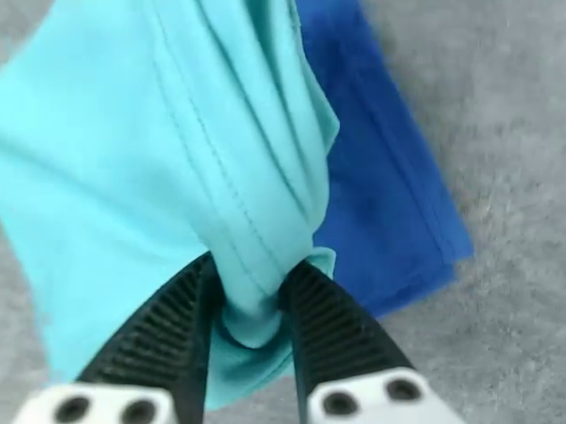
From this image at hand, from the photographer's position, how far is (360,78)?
19.6cm

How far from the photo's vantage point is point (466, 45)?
212 mm

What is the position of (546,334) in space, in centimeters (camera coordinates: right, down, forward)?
(15.0, 7.0, 23.5)

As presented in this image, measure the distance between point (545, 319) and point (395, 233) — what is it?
11.0 centimetres

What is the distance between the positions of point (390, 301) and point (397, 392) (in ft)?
0.450

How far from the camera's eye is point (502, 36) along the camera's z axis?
21.2 cm

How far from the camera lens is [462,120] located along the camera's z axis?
8.52 inches

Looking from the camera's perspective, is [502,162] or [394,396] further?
[502,162]

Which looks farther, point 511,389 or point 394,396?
point 511,389

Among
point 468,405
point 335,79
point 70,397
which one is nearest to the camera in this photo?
point 70,397

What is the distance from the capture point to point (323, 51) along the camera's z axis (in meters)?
0.198

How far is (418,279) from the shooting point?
20.9cm

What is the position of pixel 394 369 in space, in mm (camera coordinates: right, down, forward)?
(22, 32, 83)

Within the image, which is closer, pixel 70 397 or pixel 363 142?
pixel 70 397

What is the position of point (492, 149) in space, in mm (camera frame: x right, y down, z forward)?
(112, -33, 219)

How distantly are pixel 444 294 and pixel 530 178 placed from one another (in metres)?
0.078

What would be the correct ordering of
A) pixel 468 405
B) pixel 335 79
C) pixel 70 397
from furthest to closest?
pixel 468 405 > pixel 335 79 > pixel 70 397

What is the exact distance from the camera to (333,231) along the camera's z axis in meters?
0.206

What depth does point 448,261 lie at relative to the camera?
7.86 inches

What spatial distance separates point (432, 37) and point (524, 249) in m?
0.125

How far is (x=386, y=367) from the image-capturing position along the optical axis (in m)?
0.084

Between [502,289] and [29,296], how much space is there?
10.02 inches

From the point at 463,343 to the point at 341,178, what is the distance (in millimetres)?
119
